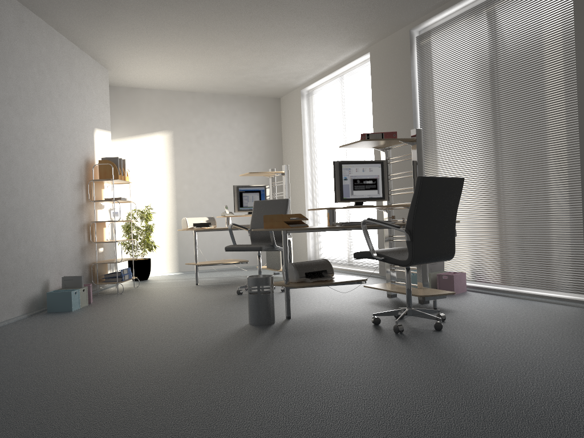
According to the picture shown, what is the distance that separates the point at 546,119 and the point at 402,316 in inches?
89.0

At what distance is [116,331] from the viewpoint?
3.87 m

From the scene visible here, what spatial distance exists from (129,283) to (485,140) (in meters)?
4.99

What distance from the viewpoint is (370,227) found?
4114 millimetres

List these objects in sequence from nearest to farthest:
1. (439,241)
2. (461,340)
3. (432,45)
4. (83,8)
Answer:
(461,340)
(439,241)
(83,8)
(432,45)

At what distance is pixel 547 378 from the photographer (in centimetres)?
238

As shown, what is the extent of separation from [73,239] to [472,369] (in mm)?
4699

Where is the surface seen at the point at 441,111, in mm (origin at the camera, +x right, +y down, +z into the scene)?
(1628, -1174, 5522)

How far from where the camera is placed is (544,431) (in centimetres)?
182

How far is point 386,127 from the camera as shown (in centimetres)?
628

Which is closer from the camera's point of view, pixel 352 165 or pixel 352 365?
pixel 352 365

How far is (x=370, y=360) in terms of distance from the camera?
280 cm

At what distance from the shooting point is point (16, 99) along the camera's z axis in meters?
4.71

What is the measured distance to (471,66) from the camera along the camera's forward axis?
510cm

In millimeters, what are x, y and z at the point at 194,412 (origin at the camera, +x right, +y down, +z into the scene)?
(-412, 820, 2142)

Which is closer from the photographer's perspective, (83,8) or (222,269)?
(83,8)

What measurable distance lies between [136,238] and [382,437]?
6.18 metres

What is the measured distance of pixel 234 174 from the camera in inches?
341

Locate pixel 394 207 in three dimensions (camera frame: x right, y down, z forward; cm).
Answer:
(99, -11, 486)

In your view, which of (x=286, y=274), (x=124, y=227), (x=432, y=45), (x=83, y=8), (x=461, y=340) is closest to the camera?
(x=461, y=340)

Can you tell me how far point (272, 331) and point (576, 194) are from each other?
8.90 ft

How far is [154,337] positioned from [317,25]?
393 centimetres

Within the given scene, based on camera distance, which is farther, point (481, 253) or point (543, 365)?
point (481, 253)
